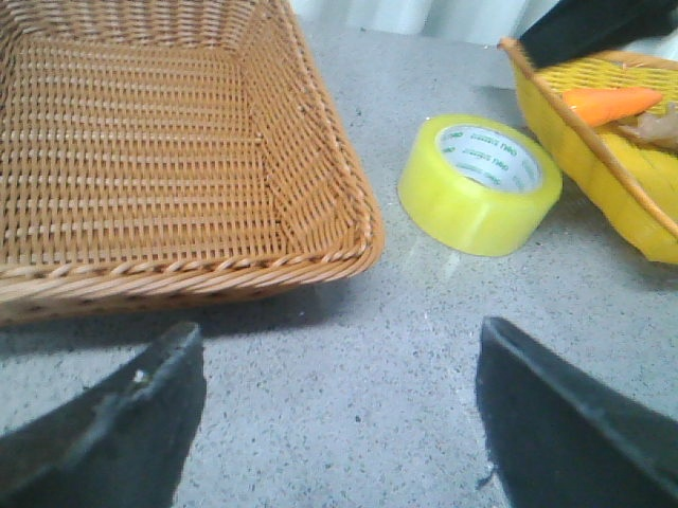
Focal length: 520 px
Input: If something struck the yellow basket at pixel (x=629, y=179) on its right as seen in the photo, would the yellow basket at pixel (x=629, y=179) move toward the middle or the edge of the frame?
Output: The middle.
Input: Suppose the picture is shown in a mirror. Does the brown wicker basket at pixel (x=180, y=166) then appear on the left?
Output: No.
